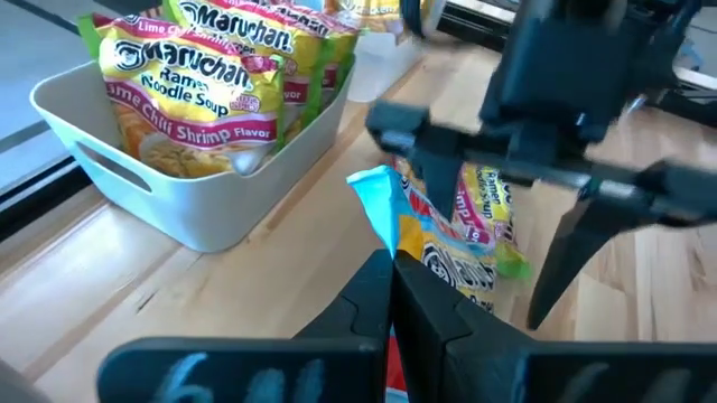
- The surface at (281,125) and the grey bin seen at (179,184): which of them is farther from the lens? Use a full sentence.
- Between the surface at (281,125) and the grey bin seen at (179,184), the more distant from the lens is the surface at (281,125).
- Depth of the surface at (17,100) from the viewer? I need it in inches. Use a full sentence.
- In camera coordinates, the surface at (17,100) has a depth of 61.3 inches.
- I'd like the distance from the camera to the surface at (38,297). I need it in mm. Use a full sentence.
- Looking through the camera, the surface at (38,297) is about 215 millimeters away.
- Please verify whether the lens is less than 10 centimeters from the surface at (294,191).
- no
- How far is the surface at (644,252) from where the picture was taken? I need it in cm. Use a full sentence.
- The distance from the camera to the surface at (644,252) is 31.0 centimeters.
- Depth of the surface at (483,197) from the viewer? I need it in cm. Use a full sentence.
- Seen from the camera, the surface at (483,197) lies at a depth of 28.3 centimeters.
